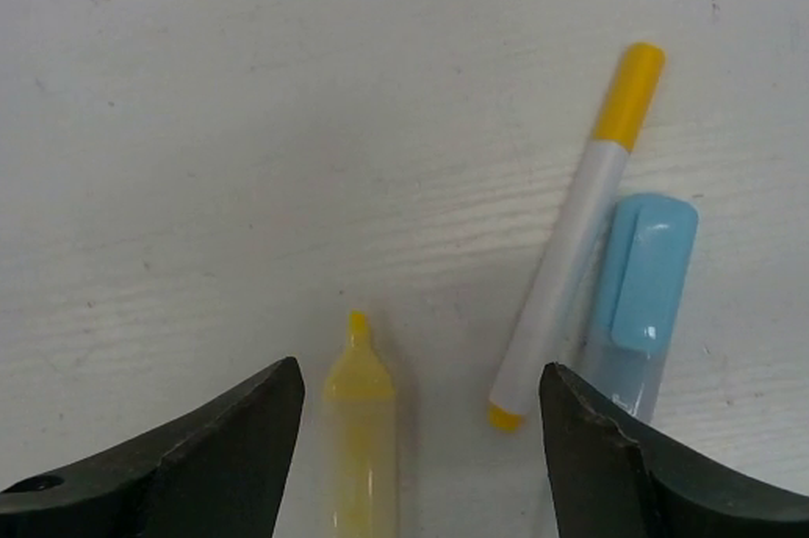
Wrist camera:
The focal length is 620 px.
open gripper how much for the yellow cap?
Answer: 1.2 cm
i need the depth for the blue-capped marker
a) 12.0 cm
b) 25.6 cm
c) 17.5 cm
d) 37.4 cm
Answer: c
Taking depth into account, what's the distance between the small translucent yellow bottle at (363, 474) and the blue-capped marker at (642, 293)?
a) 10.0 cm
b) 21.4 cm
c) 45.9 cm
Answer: a
